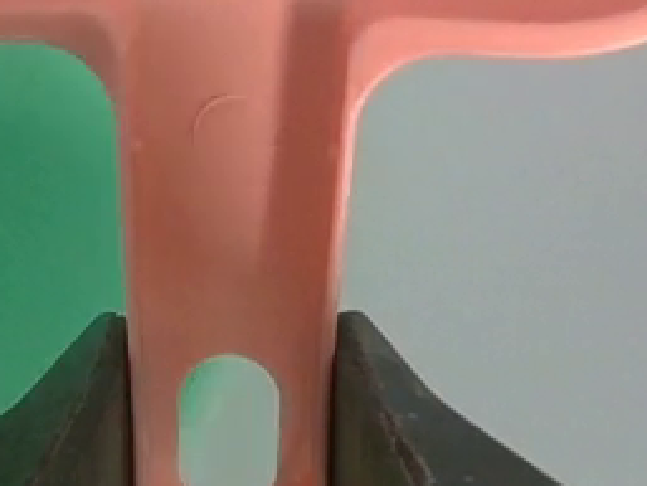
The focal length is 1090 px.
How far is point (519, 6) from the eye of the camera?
11.9 centimetres

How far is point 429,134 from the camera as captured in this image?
38.0cm

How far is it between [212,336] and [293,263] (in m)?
0.013

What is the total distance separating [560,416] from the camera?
0.345 m

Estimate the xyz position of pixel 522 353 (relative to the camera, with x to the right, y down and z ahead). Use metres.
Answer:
(0.062, 0.035, 0.355)

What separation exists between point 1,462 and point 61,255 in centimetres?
32.7

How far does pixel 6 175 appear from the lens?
1.428ft

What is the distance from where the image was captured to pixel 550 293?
349 millimetres

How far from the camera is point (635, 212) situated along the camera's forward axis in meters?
0.331

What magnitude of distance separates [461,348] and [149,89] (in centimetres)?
26.8

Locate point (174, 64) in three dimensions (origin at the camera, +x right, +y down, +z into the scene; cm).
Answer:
(-1.6, -1.9, 11.5)

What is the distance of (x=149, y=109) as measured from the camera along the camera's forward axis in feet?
0.382

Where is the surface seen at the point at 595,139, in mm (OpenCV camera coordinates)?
(82, -32, 340)

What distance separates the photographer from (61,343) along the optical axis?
15.55 inches

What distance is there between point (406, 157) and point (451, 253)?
0.039 meters

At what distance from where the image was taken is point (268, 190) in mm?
121
